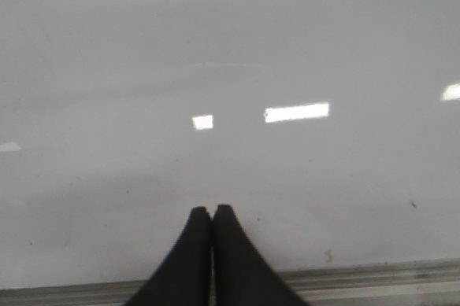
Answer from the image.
Input: Could you tell me how far to the left or right the board seen at (191, 43) is from the fingers? Tell me briefly.
Output: My estimate is 0.8cm left.
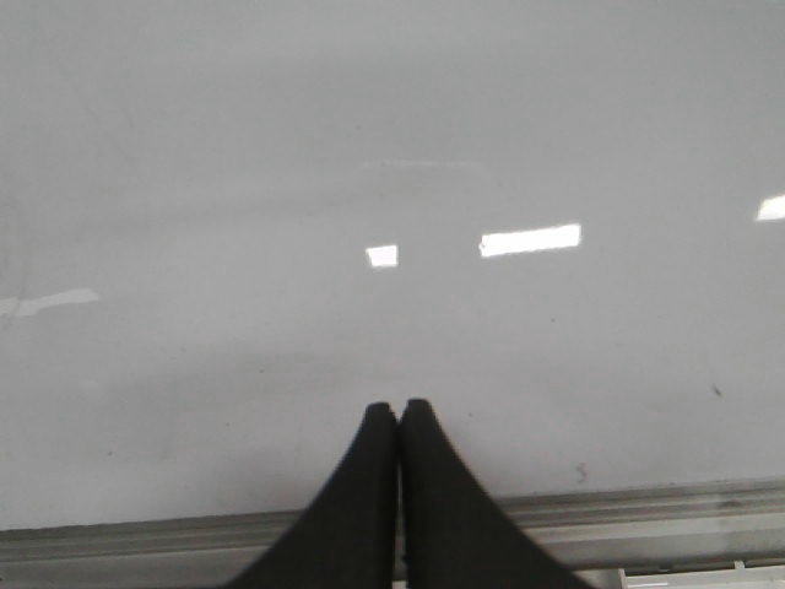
Input: Could you tell me how far to the left or right the rail seen at (123, 533) is from the fingers? Tell me briefly.
Output: My estimate is 7.6cm left.
